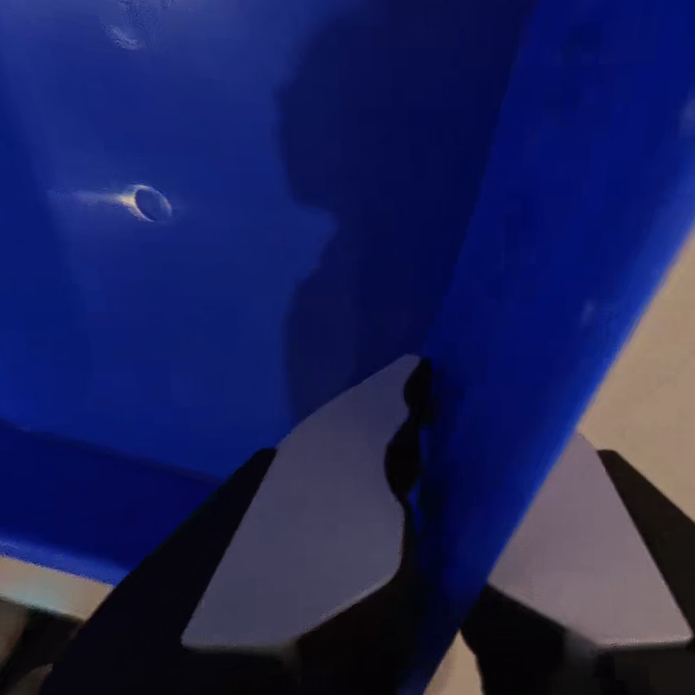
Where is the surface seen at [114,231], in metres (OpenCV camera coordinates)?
(-0.067, -0.033, 0.180)

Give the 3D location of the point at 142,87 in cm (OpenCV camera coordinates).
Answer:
(-4.7, -6.3, 14.9)

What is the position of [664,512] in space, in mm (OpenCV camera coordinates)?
(51, 26, 72)

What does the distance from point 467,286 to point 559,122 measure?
51mm

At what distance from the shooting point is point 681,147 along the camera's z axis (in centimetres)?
4.1

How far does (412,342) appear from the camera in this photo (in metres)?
0.168

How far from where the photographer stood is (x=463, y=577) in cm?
6.9

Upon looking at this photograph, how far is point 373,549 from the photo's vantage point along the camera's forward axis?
2.93 inches

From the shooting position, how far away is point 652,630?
5.6cm

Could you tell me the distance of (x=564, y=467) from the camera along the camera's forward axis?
8.4 cm

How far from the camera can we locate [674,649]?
0.176ft

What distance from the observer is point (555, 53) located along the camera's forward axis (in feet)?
0.276

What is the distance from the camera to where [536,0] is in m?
0.107
